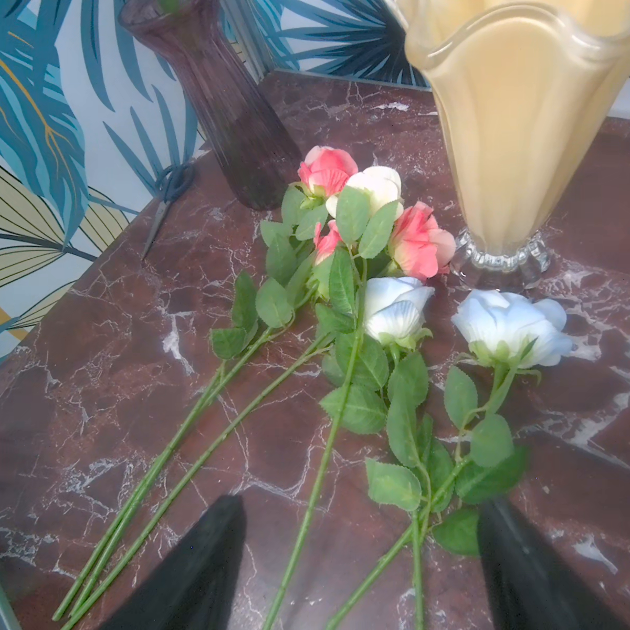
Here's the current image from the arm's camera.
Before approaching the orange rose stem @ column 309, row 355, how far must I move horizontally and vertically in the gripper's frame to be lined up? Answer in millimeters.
51 to the left and 107 down
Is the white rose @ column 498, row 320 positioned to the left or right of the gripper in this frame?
right
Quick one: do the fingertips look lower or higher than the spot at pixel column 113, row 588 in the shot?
higher
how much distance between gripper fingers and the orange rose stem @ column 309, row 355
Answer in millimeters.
263
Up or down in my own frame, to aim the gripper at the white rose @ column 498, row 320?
down
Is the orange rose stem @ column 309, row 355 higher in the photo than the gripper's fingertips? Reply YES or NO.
YES
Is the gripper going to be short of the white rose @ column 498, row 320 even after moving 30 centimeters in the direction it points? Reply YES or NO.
NO
